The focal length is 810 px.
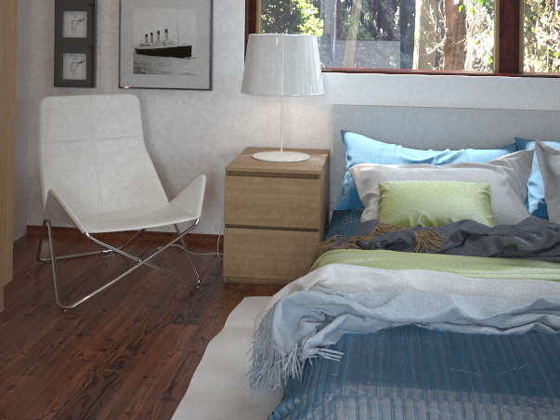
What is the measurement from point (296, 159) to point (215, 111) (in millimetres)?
646

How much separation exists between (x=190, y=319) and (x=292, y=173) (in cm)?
75

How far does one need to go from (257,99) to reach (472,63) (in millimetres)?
1133

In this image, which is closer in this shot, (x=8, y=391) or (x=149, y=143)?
(x=8, y=391)

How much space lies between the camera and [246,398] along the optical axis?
2672 mm

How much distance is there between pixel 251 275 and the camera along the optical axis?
375 centimetres

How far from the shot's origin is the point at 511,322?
7.96 ft

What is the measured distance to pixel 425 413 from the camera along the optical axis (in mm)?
2011

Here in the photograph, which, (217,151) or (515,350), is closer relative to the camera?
(515,350)

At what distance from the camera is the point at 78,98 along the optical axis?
384 centimetres

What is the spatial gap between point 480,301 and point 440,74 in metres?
1.85

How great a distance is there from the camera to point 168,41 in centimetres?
417

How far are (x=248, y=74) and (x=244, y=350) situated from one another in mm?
1319

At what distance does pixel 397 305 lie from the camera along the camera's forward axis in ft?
7.81

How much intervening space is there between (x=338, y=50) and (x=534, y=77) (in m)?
1.00

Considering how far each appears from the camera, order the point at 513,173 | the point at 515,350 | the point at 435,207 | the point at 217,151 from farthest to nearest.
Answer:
the point at 217,151 > the point at 513,173 > the point at 435,207 > the point at 515,350

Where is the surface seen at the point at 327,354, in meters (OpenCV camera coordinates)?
(0.12, 0.36, 2.26)

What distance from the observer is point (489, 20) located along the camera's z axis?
4.11 m

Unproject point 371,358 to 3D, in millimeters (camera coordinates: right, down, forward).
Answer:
(234, 367, 2241)

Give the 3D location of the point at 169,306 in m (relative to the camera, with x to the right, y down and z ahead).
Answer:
(-0.45, 0.38, 3.49)

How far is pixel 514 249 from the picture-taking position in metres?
2.88

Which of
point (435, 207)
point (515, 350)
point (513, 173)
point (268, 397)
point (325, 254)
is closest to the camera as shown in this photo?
point (515, 350)

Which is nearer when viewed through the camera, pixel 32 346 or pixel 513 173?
pixel 32 346
